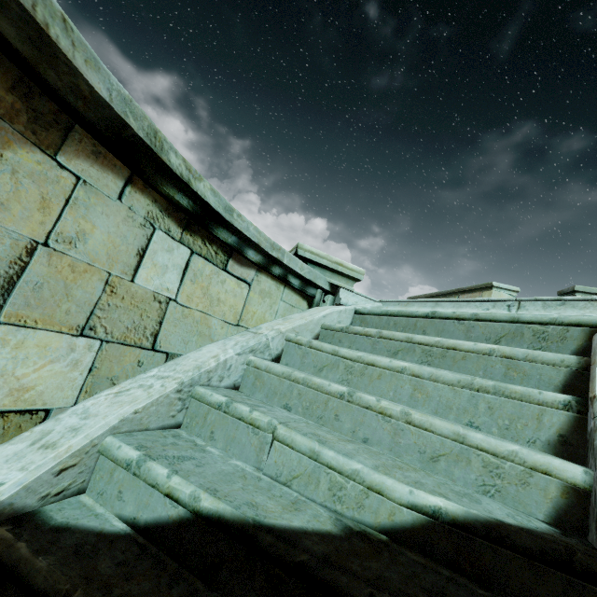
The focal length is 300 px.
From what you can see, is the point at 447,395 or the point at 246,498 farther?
the point at 447,395

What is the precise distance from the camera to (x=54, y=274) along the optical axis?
152cm

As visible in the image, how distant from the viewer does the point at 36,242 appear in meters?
1.42

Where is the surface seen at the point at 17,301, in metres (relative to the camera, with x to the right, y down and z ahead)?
(-1.31, 0.02, 1.40)

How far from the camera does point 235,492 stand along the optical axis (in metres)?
1.29

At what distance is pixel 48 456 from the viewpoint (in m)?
1.27

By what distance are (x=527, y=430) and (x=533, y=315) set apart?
929 mm

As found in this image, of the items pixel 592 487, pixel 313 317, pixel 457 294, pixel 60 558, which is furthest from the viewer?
pixel 457 294

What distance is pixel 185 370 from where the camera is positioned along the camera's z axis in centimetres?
196

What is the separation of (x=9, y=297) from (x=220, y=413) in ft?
3.91

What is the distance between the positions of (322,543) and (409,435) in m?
0.72

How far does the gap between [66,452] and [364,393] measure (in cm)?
157

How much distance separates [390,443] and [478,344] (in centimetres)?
96

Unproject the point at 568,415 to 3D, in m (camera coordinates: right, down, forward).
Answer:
(1.32, 0.57, 1.46)

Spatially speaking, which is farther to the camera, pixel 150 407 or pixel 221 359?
pixel 221 359

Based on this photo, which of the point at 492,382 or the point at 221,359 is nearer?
the point at 492,382

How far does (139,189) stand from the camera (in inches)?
73.0

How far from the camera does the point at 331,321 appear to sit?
3.17 meters

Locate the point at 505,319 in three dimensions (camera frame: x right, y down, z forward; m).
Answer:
(1.53, 0.16, 2.22)

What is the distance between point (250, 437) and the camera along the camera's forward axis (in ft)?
5.48

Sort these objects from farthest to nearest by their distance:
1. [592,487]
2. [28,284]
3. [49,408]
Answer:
[49,408], [28,284], [592,487]

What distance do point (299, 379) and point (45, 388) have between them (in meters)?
1.43

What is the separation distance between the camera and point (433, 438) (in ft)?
5.02
